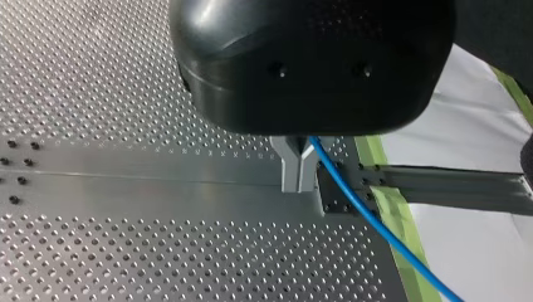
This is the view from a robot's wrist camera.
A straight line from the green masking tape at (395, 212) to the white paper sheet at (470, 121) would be 331 mm long.
